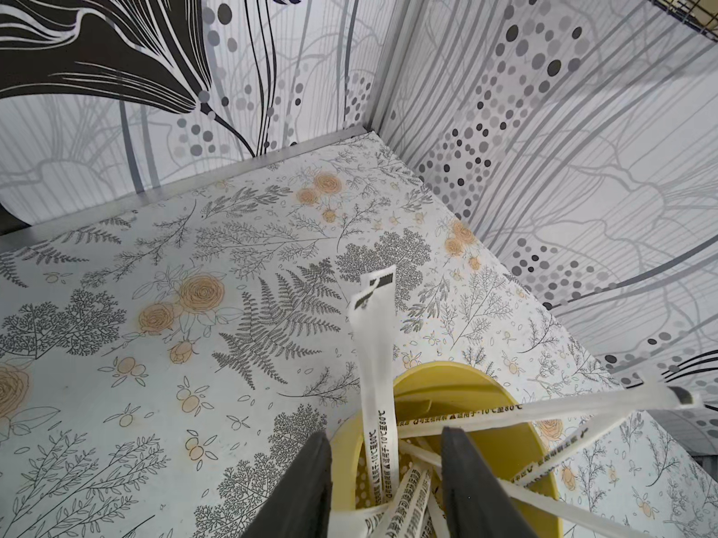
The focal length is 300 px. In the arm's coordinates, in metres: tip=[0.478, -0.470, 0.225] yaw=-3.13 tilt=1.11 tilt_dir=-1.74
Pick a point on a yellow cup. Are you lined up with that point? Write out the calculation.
Yellow cup: pixel (442, 387)
Where the gripper would land, going straight down: (300, 476)
Gap right in the picture ≈ 0.067 m
Gap up in the picture ≈ 0.040 m
Picture right, in the arm's axes = (cos(yaw), sin(yaw)) = (cos(-3.13), sin(-3.13)) = (-1.000, -0.012)
Picture up, in the arm's axes = (-sin(yaw), cos(yaw)) = (0.012, -1.000)
Move = gap right * picture right + gap up * picture up = 0.067 * (-1.000, -0.012) + 0.040 * (0.012, -1.000) = (-0.067, -0.041) m
Target = tip + move = (0.478, -0.470) + (-0.067, -0.041) = (0.411, -0.511) m
Distance to move = sqrt((-0.067)^2 + (-0.041)^2) = 0.079 m
Lined up (within 0.02 m)? 0.079 >= 0.02, so no
